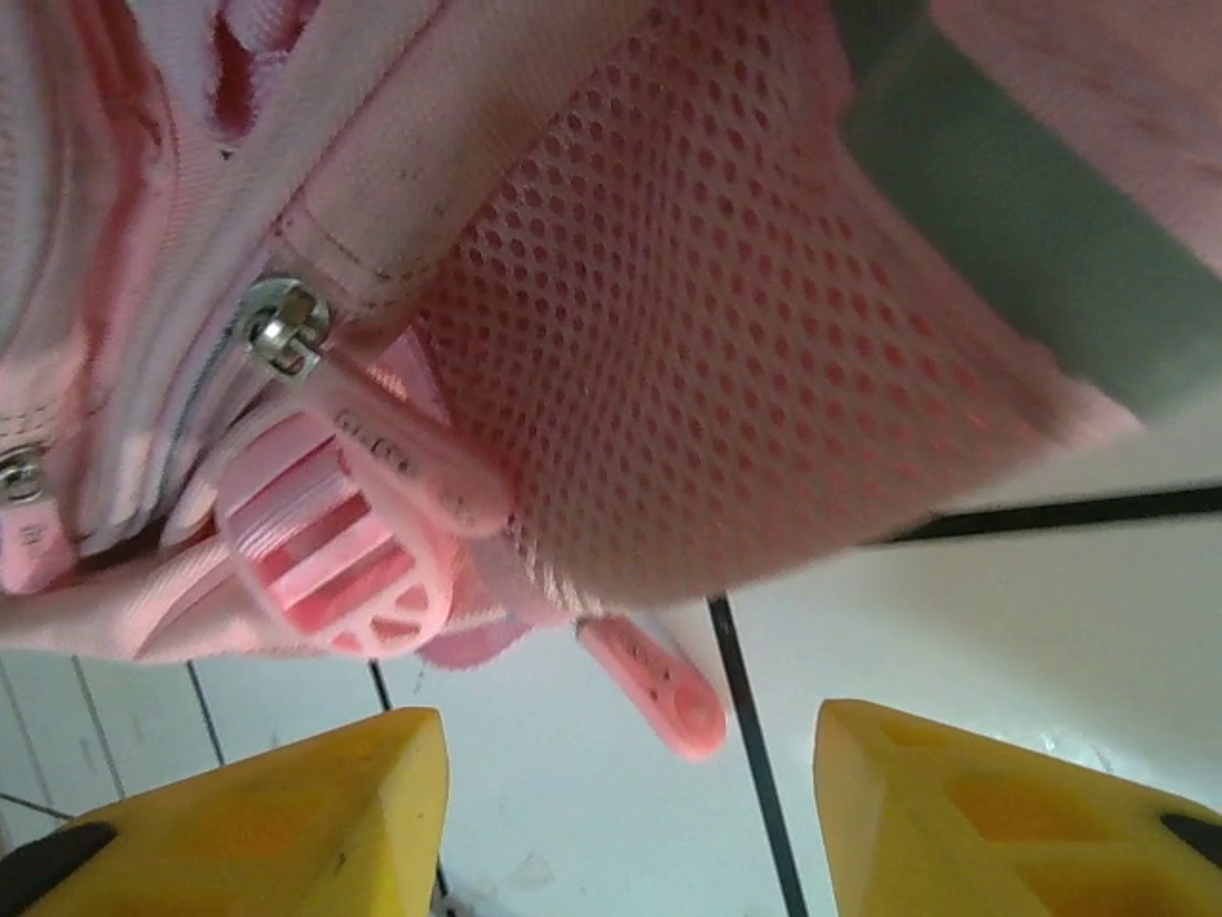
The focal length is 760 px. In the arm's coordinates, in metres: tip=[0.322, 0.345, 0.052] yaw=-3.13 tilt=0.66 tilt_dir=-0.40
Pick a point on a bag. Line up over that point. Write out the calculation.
Bag: pixel (426, 319)
Going straight down, the gripper lands at: (756, 636)
Error right in the picture ≈ -0.027 m
Error up in the picture ≈ 0.052 m
Picture right, in the arm's axes = (cos(yaw), sin(yaw)) = (cos(-3.13), sin(-3.13)) = (-1.000, -0.012)
Picture up, in the arm's axes = (-sin(yaw), cos(yaw)) = (0.012, -1.000)
Move = error right * picture right + error up * picture up = -0.027 * (-1.000, -0.012) + 0.052 * (0.012, -1.000) = (0.028, -0.052) m
New position = tip + move = (0.322, 0.345) + (0.028, -0.052) = (0.350, 0.293) m
Length of the move = sqrt(0.028^2 + (-0.052)^2) = 0.059 m
Lined up before moving (within 0.02 m)? 0.059 >= 0.02, so no
